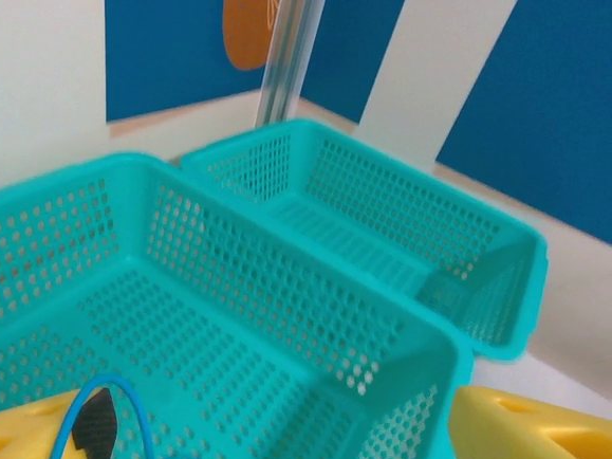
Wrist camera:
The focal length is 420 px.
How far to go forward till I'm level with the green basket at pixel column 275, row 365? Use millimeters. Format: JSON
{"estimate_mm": 219}

